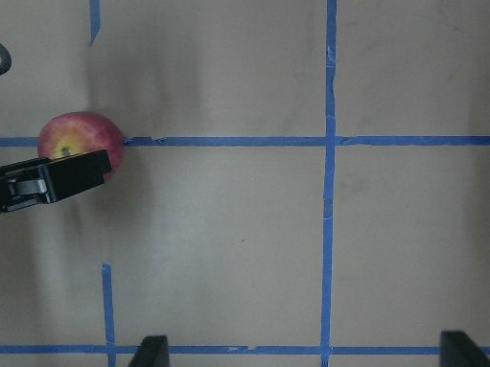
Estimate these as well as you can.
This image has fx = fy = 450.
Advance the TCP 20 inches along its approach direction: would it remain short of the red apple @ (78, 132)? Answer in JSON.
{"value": false}
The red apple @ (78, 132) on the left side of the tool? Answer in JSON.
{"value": true}
